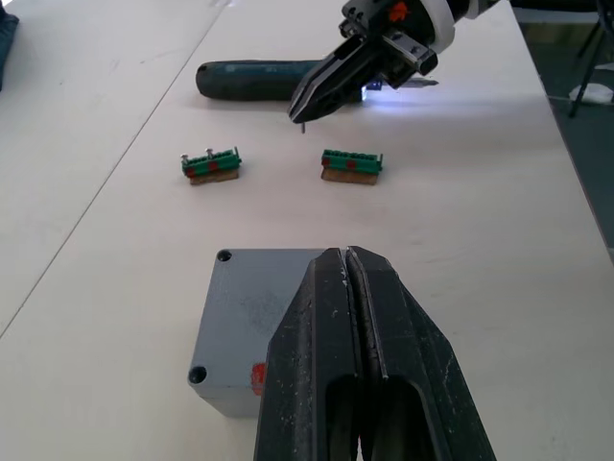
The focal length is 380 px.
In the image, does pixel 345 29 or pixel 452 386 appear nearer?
pixel 452 386

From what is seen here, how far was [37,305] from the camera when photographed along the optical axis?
0.836 feet

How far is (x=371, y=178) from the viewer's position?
291 mm

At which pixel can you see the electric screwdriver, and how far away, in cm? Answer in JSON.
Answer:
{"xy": [254, 80], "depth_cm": 36.2}

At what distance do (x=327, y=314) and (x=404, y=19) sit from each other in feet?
0.802

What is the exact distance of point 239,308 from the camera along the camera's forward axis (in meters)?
0.176

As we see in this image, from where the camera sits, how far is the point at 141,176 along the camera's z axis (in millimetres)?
332

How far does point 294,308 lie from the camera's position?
74 mm

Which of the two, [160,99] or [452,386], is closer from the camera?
[452,386]

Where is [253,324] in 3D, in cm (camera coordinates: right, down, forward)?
(-2.4, 4.2, 17.0)

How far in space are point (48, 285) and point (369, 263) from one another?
0.273 m

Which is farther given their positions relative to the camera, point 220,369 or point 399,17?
point 399,17

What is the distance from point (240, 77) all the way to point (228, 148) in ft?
0.257

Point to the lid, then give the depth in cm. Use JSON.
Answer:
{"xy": [260, 307], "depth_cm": 17.5}

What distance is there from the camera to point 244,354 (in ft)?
0.529

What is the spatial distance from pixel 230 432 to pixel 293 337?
0.511ft

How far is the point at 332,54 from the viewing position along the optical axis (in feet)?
0.902

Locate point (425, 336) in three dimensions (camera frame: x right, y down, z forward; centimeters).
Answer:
(2.1, 1.9, 6.5)

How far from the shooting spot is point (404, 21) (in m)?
0.248
